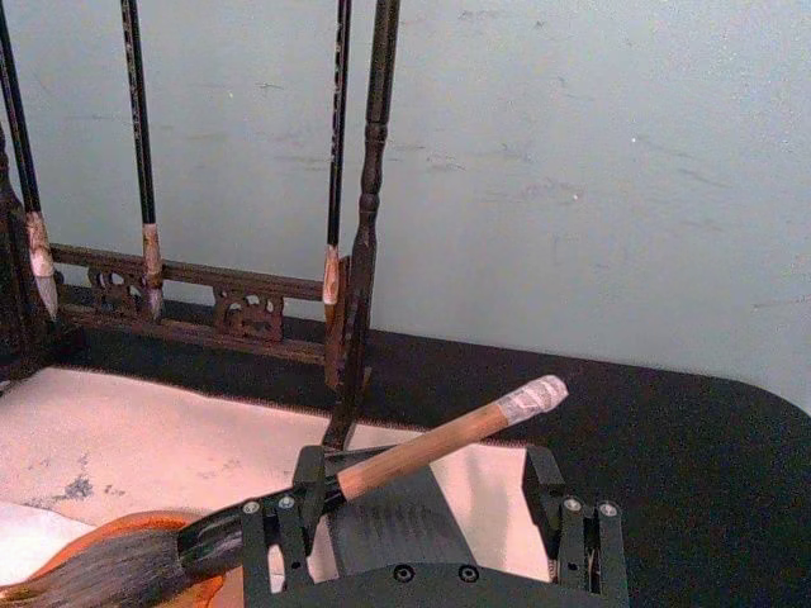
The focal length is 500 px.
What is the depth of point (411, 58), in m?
0.41
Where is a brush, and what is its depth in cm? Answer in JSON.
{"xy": [142, 569], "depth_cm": 20.5}
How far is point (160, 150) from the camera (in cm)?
47.3
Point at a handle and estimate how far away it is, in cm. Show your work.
Location: (536, 398)
Endpoints: (341, 489), (564, 385)
Span in the image = sqrt((564 - 341)^2 + (489 - 385)^2) = 246 px
Physical span: about 11.4 cm
Depth = focal length * physical span / span in the image = 500 * 11.4 / 246 = 23.2 cm
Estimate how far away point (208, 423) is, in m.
0.35
